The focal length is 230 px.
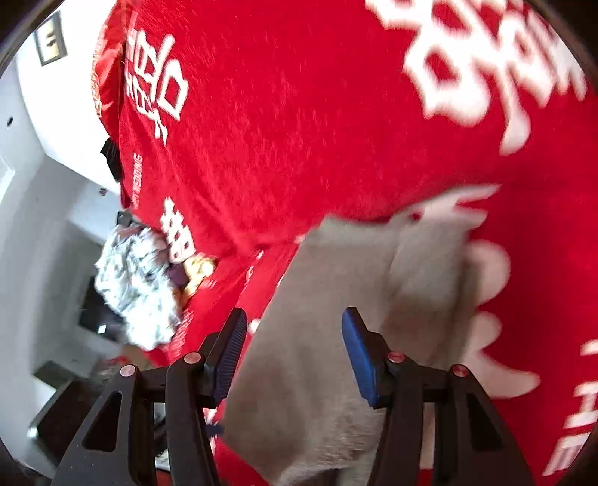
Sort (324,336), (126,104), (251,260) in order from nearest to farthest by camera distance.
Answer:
(324,336) → (126,104) → (251,260)

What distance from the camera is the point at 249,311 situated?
0.42 m

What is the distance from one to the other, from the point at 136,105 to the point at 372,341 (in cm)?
53.4

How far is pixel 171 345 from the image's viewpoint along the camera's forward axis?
31.11 inches

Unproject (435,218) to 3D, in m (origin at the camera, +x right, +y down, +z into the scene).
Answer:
(0.150, -0.038, 0.207)

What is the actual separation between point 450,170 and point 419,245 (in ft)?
0.24

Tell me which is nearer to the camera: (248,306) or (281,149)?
(281,149)

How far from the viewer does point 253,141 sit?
0.784 feet

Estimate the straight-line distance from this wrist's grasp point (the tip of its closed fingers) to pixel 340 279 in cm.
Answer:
9.5

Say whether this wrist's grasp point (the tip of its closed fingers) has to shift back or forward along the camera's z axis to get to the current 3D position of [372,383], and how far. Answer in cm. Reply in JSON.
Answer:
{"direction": "back", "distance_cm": 6.2}

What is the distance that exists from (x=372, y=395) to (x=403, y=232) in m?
0.16

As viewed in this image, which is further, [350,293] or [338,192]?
[338,192]

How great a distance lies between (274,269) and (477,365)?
1.219 ft

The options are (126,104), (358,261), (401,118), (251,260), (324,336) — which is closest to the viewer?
(401,118)

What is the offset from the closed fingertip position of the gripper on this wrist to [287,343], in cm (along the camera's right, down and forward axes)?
(-0.6, 4.4, 7.1)

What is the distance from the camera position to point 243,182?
302mm

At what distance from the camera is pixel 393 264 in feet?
0.59

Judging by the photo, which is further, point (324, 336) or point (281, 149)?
point (281, 149)

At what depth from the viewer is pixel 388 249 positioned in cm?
19.5

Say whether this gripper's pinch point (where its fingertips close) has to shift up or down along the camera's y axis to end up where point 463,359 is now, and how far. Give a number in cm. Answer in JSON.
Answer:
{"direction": "down", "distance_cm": 3.6}

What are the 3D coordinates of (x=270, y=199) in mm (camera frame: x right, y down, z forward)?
(-29, -73, 295)

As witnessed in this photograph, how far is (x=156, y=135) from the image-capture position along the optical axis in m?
0.37

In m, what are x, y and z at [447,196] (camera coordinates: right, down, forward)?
(0.170, -0.064, 0.207)

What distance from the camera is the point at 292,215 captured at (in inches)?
11.87

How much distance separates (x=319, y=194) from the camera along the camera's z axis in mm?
248

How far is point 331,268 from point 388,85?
17.6cm

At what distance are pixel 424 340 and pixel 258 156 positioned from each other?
0.820 ft
